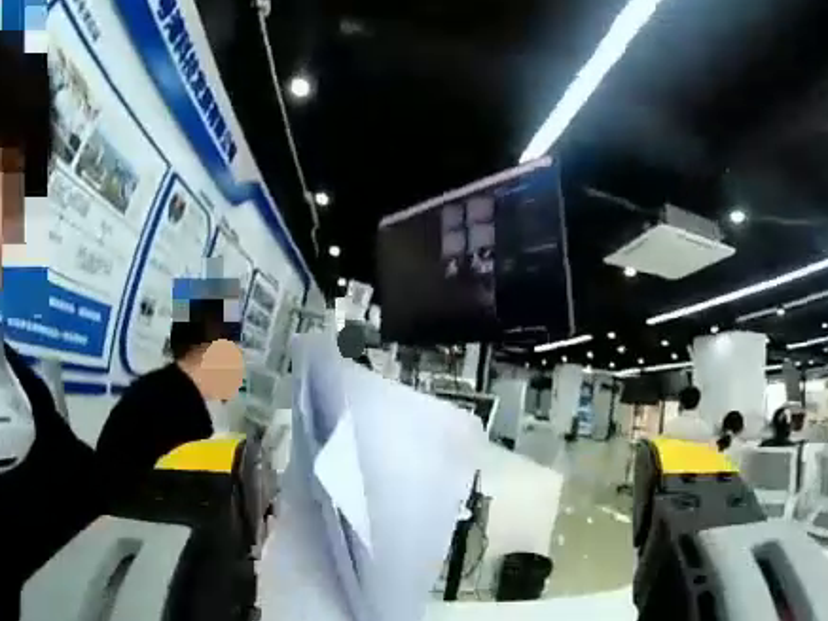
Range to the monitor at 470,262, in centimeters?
approx. 86.3 cm
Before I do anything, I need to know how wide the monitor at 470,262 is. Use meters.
approx. 0.348 m
